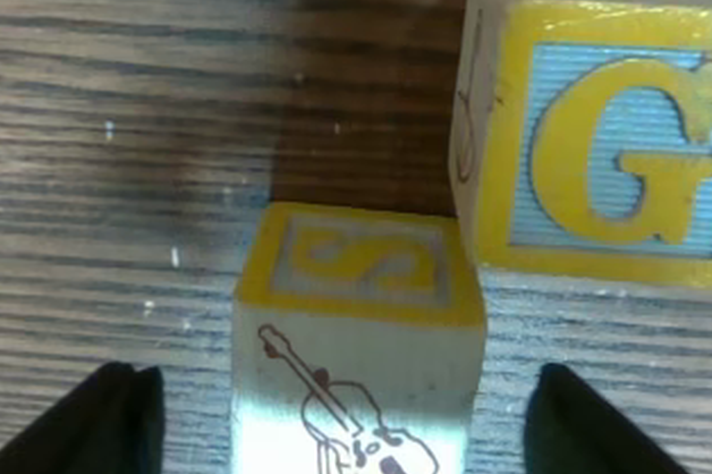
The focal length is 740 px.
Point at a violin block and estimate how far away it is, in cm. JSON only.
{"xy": [357, 336], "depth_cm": 8.5}
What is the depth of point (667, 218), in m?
0.08
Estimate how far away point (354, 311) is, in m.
0.09
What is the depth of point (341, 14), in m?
0.10
